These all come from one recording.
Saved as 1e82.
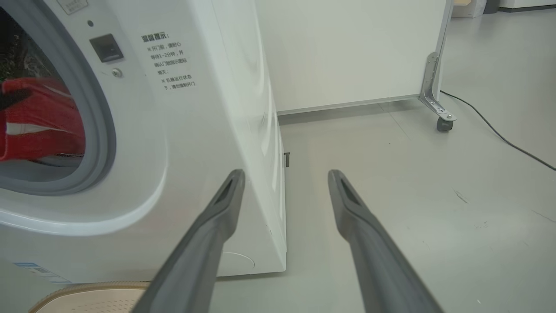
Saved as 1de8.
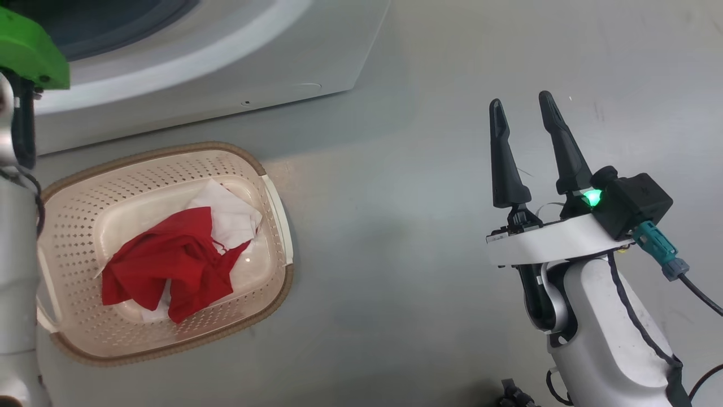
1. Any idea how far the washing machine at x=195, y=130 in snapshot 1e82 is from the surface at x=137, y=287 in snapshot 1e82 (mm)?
283
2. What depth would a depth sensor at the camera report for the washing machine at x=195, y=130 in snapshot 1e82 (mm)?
199
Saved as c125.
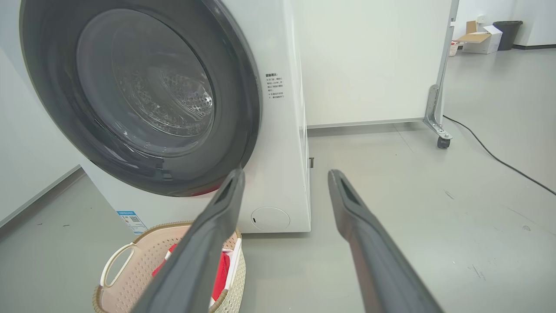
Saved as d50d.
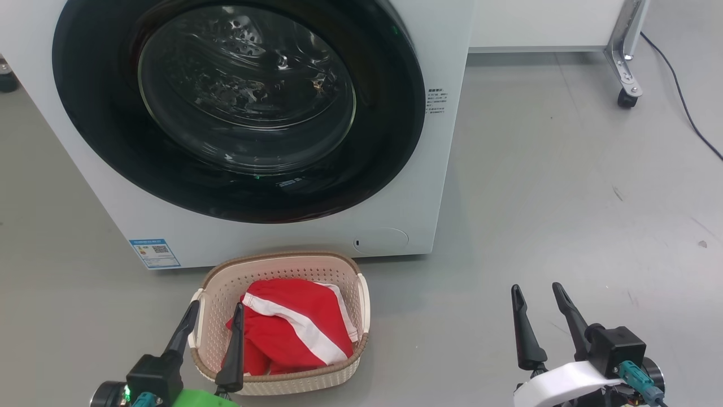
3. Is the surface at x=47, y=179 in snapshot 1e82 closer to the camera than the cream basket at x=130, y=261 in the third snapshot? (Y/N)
Y
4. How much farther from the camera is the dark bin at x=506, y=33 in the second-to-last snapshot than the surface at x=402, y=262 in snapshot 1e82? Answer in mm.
1845
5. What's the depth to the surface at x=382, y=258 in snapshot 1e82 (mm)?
61
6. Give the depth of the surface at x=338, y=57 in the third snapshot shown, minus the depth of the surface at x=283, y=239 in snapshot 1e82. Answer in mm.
405
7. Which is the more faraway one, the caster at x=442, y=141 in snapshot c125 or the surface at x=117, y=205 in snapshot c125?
caster at x=442, y=141 in snapshot c125
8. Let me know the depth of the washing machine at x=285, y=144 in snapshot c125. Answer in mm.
414
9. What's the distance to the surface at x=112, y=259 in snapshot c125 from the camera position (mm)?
421
